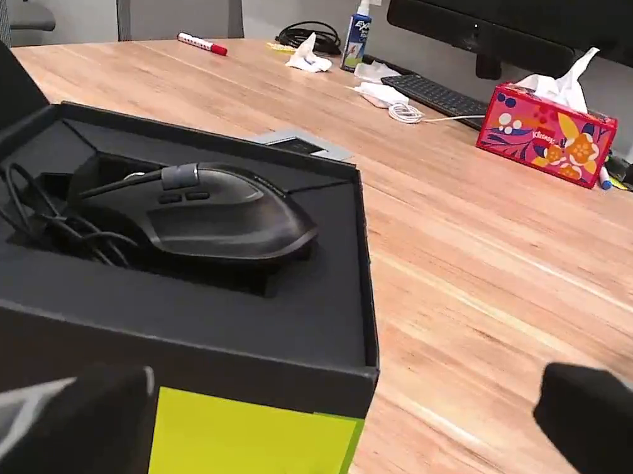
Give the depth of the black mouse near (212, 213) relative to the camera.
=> From the lens, the black mouse near (212, 213) is about 0.277 metres away.
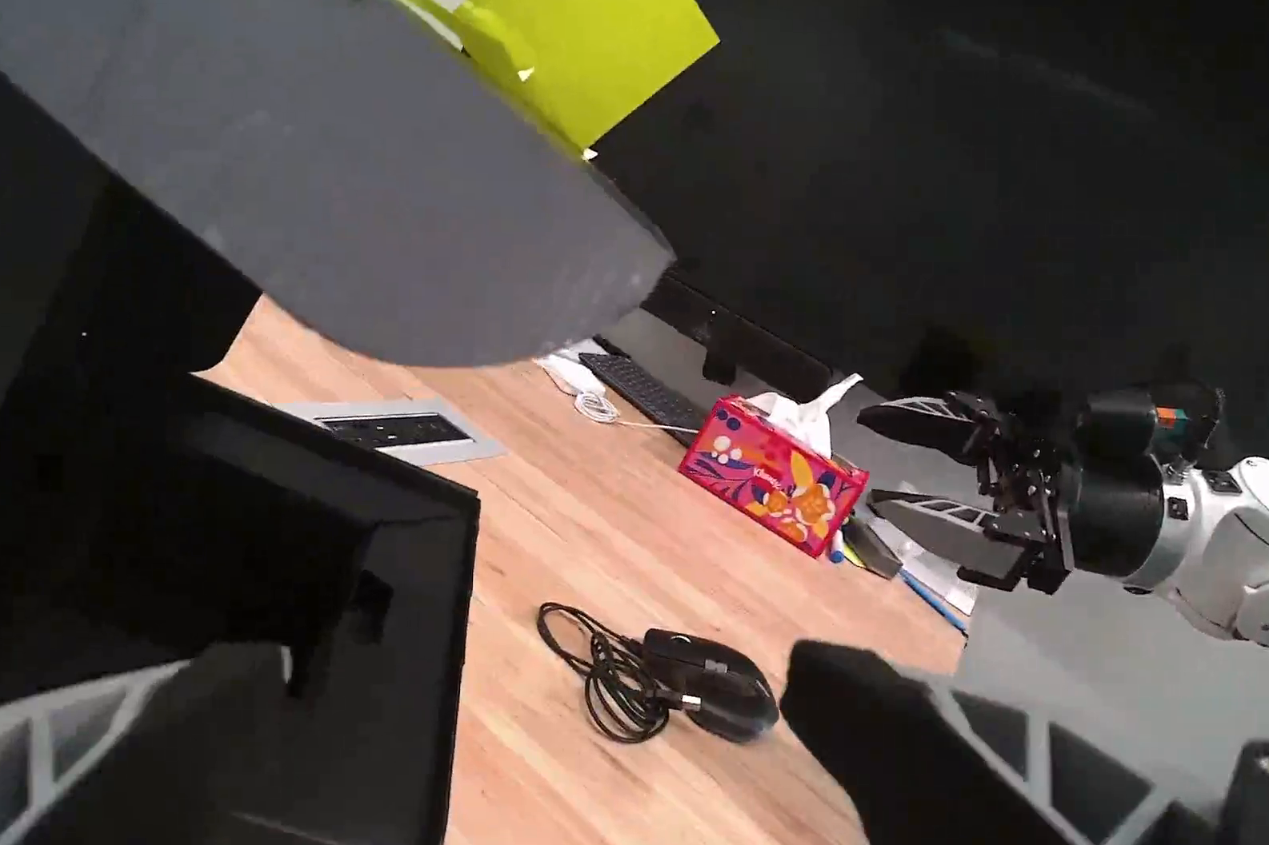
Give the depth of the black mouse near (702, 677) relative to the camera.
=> From the lens, the black mouse near (702, 677) is about 0.578 metres away.
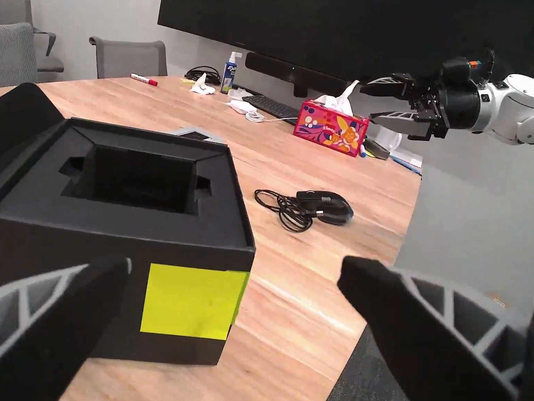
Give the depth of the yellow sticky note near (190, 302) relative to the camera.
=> From the lens, the yellow sticky note near (190, 302) is about 0.274 metres away.
